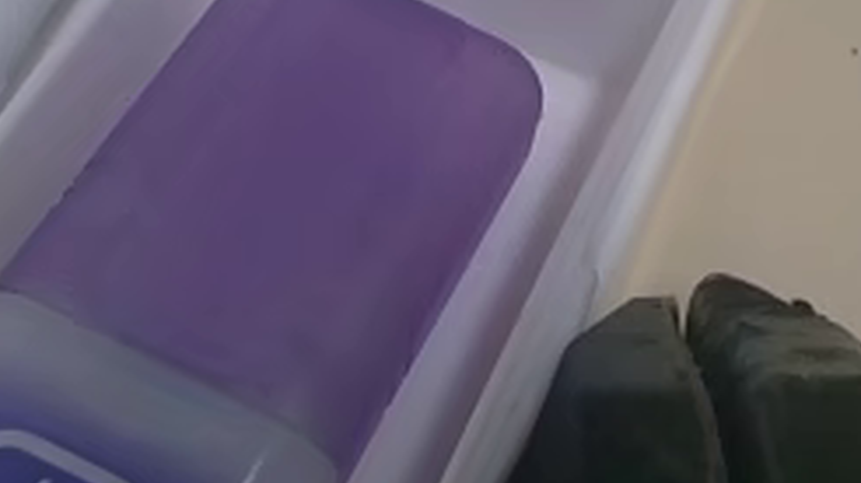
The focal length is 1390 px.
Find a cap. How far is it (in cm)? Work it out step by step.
Pixel: (278, 222)
Edges: (136, 104), (456, 278)
Span in the image = sqrt((456 - 136)^2 + (278 - 104)^2) = 364 px
Physical span: about 2.5 cm
Depth = focal length * physical span / span in the image = 1390 * 2.5 / 364 = 9.5 cm
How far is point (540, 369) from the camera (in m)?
0.095
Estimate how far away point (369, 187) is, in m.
0.094
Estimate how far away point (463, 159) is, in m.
0.097
